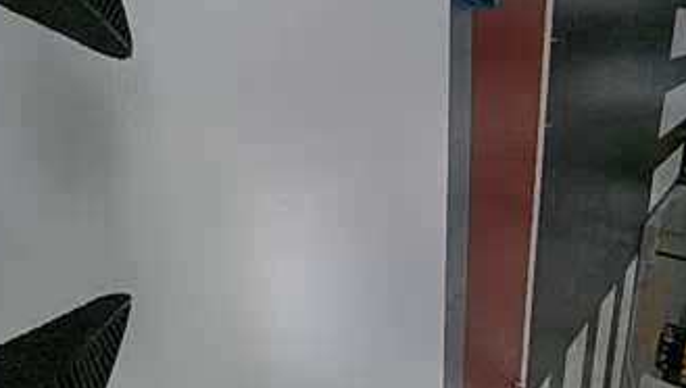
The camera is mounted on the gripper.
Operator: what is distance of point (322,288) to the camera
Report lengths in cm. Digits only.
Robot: 36.5
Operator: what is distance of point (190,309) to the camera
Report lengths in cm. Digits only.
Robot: 28.1
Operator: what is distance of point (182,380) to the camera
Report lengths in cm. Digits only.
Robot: 28.4
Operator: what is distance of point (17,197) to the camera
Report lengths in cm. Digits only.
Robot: 19.9
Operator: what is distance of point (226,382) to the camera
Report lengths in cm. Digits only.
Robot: 31.0
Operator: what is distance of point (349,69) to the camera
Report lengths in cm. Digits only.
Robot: 34.2
